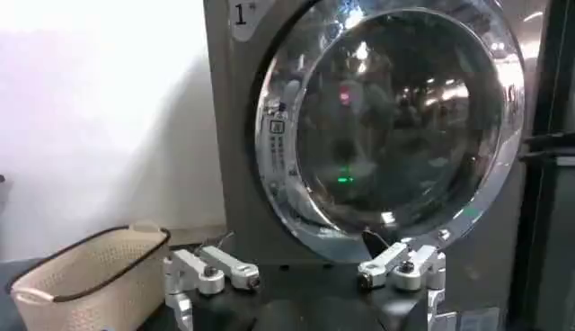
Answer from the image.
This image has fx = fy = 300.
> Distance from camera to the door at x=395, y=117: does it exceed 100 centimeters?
no
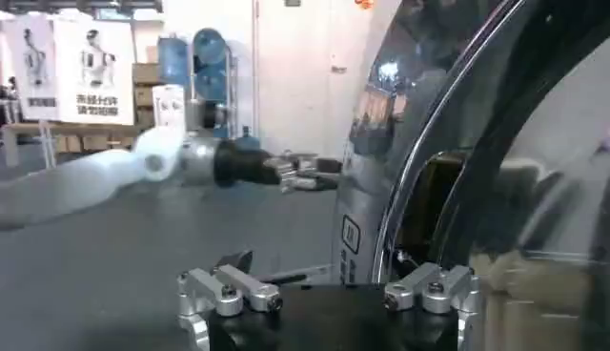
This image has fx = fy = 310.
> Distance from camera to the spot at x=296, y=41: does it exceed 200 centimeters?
yes
